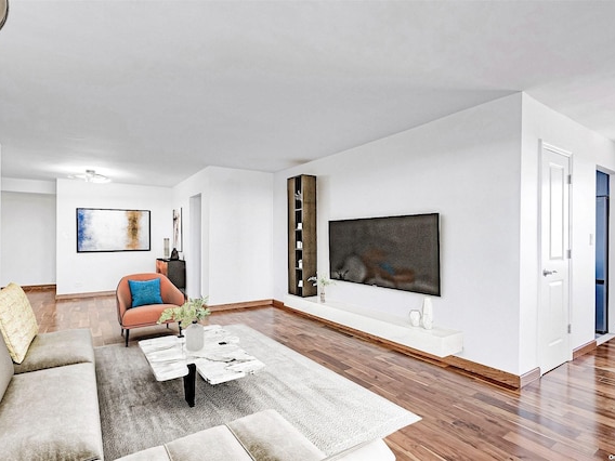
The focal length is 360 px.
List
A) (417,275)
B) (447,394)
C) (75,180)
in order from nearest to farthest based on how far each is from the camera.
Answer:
(447,394), (417,275), (75,180)

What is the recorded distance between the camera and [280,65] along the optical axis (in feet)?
8.57

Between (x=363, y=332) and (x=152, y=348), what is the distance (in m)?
2.55

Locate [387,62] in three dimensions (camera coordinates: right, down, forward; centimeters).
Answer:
(57, -121, 257)

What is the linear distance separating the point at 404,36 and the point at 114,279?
8184mm

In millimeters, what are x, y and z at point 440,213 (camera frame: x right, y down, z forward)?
(1424, -180, 3859)

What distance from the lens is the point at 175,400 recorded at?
2.82 m

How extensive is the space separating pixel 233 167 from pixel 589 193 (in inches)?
202

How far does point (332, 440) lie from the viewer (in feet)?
7.51

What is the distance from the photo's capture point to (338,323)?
486 cm

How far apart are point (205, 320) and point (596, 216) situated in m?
5.62

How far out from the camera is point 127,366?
11.7 ft

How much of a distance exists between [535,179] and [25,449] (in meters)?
4.01

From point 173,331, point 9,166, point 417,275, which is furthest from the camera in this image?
point 9,166

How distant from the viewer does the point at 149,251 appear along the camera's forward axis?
8710mm

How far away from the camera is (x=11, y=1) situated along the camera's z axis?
1.86 m

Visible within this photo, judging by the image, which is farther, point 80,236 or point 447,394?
point 80,236

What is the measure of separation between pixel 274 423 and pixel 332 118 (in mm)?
3038

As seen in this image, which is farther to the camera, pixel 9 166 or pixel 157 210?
pixel 157 210

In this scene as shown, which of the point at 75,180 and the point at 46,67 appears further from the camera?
the point at 75,180

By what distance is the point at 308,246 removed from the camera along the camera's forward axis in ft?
19.3

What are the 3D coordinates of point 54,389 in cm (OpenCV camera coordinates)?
(-150, 94, 208)

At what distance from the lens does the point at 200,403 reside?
110 inches
